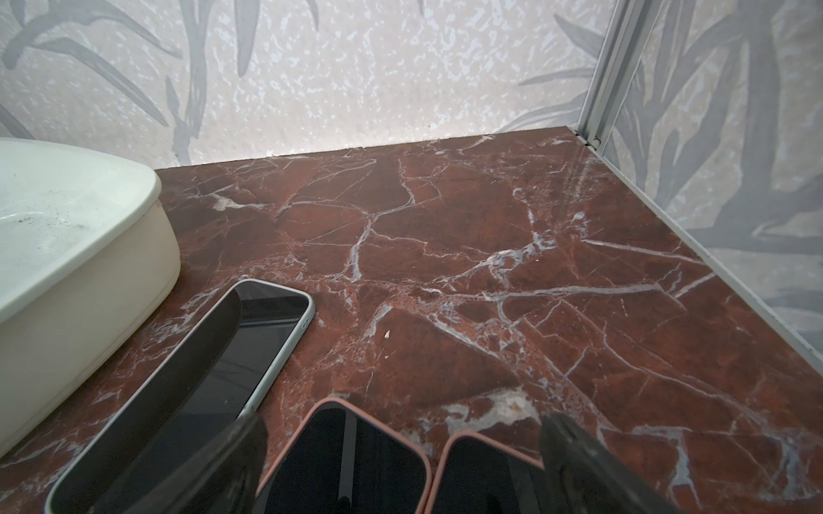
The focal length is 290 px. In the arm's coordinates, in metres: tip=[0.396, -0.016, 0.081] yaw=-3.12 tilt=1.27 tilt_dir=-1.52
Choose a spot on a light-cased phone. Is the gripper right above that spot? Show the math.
Light-cased phone: at (267, 337)
Going straight down, the gripper lands at: (416, 477)
Gap right in the image ≈ -0.103 m
Gap up in the image ≈ 0.076 m
Image right, in the arm's axes = (cos(yaw), sin(yaw)) = (cos(-3.12), sin(-3.12)) = (-1.000, -0.022)
Image up, in the arm's axes = (-sin(yaw), cos(yaw)) = (0.022, -1.000)
Move = gap right × image right + gap up × image up = -0.103 × (-1.000, -0.022) + 0.076 × (0.022, -1.000) = (0.105, -0.074) m
Target = tip + move = (0.396, -0.016) + (0.105, -0.074) = (0.501, -0.090) m
Length of the move = √(0.105² + (-0.074)²) = 0.128 m
Lined up (within 0.02 m)? 0.128 ≥ 0.02, so no
